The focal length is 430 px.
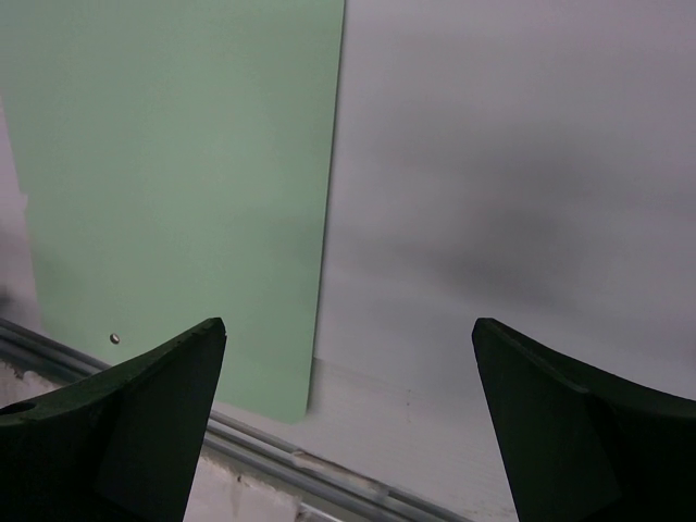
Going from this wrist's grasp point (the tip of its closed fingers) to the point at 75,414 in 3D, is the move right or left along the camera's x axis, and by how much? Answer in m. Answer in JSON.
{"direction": "left", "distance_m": 0.045}

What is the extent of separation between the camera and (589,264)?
0.587 ft

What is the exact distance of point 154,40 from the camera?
21.9cm

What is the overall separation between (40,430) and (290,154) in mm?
170

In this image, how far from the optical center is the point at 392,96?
18.6cm

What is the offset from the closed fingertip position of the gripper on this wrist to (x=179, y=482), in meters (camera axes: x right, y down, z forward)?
(-0.043, 0.034, -0.038)

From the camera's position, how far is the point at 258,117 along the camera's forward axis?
8.33 inches

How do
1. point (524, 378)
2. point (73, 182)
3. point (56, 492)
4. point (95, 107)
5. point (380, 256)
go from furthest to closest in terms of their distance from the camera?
point (73, 182), point (95, 107), point (380, 256), point (524, 378), point (56, 492)

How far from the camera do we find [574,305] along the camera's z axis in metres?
0.19

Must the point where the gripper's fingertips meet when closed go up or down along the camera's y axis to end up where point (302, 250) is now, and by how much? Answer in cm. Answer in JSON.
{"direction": "up", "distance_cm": 3.0}

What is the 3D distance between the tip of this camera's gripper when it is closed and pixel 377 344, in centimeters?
8.3

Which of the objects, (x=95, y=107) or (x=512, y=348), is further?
(x=95, y=107)

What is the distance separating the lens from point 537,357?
0.339 ft

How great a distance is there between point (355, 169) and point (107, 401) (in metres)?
0.15

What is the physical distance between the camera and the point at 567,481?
3.40 inches

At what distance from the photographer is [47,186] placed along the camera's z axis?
0.921ft

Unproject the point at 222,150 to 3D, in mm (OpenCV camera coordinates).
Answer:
(-69, -60, 225)

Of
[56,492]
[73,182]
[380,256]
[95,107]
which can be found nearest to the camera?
[56,492]

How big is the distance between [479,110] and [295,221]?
0.10 meters

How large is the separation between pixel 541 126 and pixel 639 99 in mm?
34

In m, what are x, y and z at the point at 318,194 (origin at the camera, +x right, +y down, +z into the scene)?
(-0.018, -0.035, 0.213)

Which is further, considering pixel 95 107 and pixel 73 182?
pixel 73 182

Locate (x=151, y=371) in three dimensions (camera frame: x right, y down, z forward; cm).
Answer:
(-4.6, 2.5, 9.7)

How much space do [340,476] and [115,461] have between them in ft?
0.70

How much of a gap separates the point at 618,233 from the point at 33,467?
7.61 inches

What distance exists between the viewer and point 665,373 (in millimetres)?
181
